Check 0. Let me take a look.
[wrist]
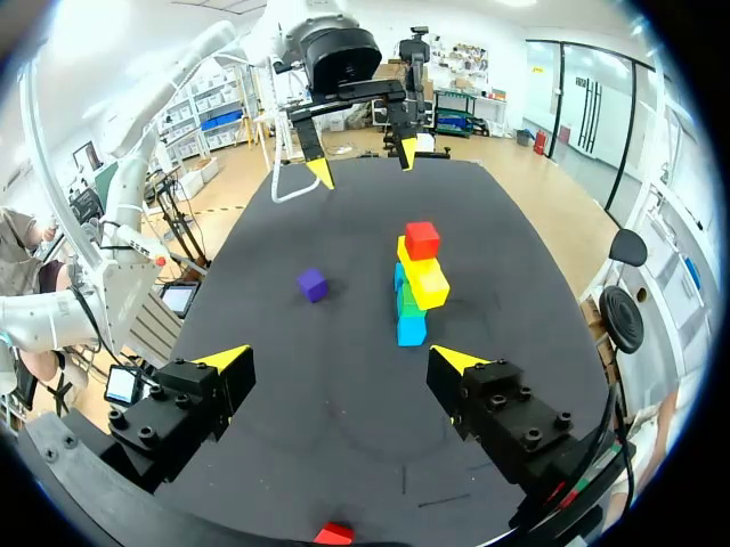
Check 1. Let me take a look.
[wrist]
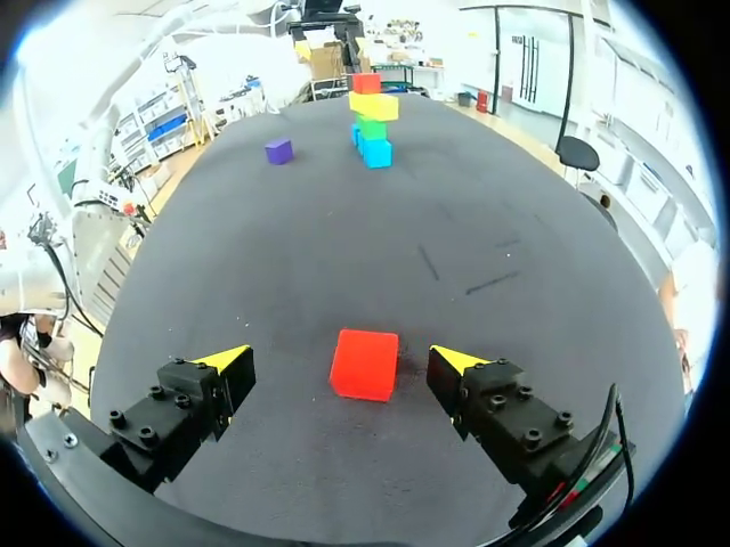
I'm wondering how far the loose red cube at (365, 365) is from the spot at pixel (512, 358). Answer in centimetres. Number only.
10.2
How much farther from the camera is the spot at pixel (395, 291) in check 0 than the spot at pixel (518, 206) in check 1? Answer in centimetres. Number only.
11.8
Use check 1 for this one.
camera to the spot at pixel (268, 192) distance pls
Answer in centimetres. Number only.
27.9
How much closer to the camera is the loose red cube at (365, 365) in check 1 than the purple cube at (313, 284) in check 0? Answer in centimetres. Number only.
22.3
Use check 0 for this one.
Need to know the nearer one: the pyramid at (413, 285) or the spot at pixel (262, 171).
pyramid at (413, 285)
